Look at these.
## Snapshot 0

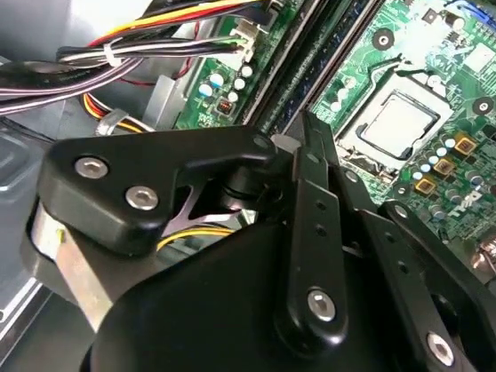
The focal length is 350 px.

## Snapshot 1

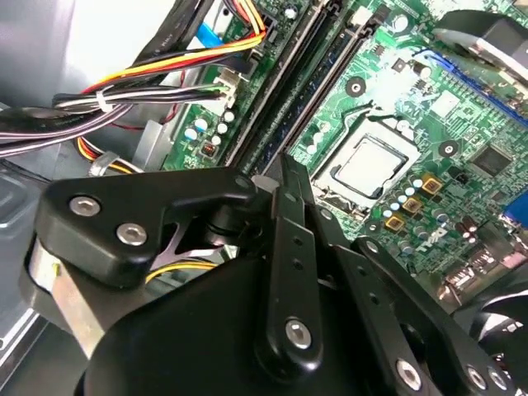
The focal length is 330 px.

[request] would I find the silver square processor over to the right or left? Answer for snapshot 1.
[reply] Right
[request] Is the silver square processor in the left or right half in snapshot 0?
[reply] Right
